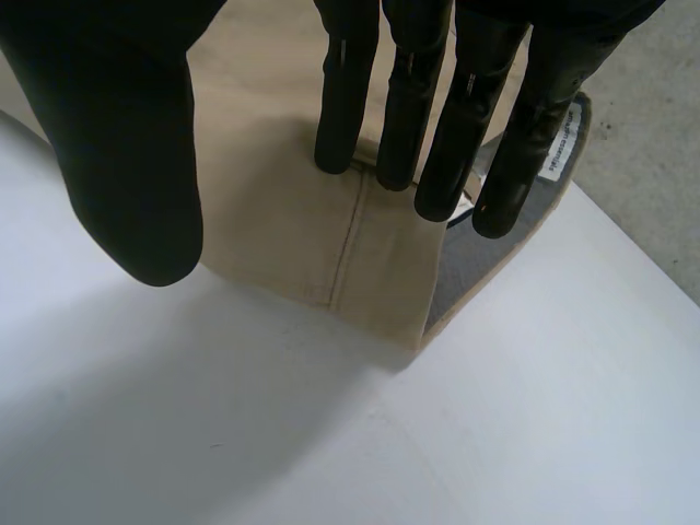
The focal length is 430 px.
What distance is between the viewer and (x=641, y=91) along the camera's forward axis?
51.6cm

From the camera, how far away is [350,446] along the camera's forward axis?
0.272 meters

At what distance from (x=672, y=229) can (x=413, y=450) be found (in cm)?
45.9

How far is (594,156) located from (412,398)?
440 mm

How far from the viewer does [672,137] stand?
510mm

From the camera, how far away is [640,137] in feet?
1.728

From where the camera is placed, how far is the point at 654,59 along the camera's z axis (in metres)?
0.503

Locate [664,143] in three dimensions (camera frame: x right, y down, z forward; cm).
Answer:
(38.4, -13.9, 51.5)

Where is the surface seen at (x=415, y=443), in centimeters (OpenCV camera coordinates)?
(4.8, 12.8, 29.9)

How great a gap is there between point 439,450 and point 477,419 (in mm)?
46

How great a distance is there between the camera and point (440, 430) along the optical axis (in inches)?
12.37

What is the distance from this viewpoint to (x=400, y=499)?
271 mm

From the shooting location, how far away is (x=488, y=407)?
34.4 cm

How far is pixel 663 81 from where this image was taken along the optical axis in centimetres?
50.3

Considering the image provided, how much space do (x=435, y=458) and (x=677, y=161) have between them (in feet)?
1.550

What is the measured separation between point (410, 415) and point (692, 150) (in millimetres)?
475

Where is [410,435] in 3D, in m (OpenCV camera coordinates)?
(0.045, 0.123, 0.299)
